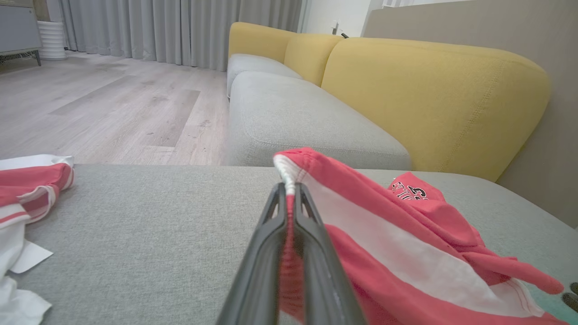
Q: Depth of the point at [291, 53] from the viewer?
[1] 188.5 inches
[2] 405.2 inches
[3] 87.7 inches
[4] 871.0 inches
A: 3
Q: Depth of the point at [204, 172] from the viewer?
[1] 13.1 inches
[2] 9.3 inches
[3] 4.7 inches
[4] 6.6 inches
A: 1
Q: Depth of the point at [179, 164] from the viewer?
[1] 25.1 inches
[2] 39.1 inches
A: 2
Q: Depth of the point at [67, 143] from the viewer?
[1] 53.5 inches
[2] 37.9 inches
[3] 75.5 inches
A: 2
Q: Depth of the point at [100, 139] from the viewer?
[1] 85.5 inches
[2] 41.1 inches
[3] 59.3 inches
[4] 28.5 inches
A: 2
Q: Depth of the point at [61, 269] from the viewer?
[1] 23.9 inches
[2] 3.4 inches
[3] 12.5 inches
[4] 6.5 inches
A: 4
